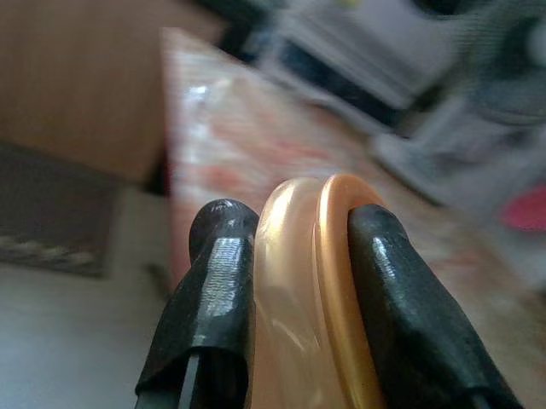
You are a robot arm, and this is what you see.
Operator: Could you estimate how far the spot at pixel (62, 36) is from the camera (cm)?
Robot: Around 90.2 centimetres.
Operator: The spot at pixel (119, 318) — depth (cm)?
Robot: Around 90.5 centimetres.
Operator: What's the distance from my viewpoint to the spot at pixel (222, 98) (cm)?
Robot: Around 54.0 centimetres.
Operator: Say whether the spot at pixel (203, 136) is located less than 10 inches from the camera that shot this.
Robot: No.
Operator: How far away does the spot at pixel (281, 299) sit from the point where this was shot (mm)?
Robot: Around 71 millimetres.
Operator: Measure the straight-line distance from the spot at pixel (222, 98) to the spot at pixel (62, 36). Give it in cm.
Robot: Around 66.3 centimetres.
